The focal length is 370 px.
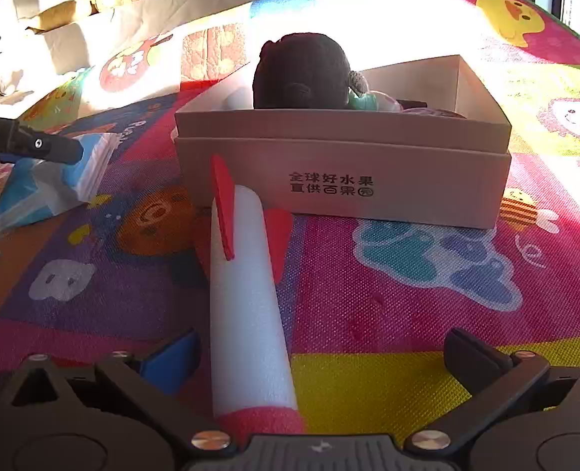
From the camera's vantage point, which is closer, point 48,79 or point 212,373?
point 212,373

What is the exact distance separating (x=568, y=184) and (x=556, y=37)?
335 mm

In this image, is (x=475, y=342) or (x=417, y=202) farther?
(x=417, y=202)

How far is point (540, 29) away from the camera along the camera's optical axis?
39.6 cm

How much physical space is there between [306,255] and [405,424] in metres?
0.11

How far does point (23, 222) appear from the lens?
0.866ft

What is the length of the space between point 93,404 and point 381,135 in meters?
0.17

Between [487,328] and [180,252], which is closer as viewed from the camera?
[487,328]

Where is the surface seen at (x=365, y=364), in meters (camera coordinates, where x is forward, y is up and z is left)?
(0.146, -0.054, -0.031)

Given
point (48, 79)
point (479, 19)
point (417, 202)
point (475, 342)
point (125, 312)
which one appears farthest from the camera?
point (48, 79)

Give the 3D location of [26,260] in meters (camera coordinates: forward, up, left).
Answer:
(0.229, -0.017, 0.199)

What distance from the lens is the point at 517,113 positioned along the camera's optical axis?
1.088 ft

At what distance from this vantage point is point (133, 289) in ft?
0.64

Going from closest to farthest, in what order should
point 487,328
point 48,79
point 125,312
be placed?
point 487,328
point 125,312
point 48,79

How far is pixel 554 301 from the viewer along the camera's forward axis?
154mm

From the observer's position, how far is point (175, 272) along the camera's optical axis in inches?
8.03

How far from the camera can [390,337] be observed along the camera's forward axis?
156mm

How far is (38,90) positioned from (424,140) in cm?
178.9

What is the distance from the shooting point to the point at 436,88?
1.077 feet

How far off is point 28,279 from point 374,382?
230mm

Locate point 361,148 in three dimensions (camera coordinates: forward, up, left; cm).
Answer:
(19.1, 4.6, -3.7)

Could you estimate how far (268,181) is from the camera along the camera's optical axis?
221 millimetres

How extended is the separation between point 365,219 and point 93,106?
503 millimetres
